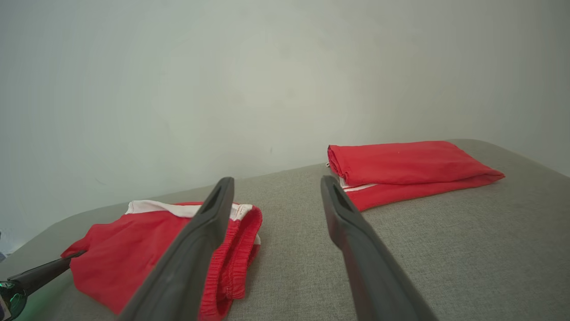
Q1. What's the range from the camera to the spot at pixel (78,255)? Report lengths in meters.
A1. 0.286 m

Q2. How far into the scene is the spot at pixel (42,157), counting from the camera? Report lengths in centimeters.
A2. 62.0 cm

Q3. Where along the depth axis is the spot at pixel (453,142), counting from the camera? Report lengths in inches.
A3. 16.7 in

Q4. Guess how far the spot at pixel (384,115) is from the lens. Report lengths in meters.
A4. 0.521 m

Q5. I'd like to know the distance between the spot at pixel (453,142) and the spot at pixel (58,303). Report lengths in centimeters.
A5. 67.6 cm

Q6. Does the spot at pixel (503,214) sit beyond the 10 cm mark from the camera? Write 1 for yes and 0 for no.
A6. 1

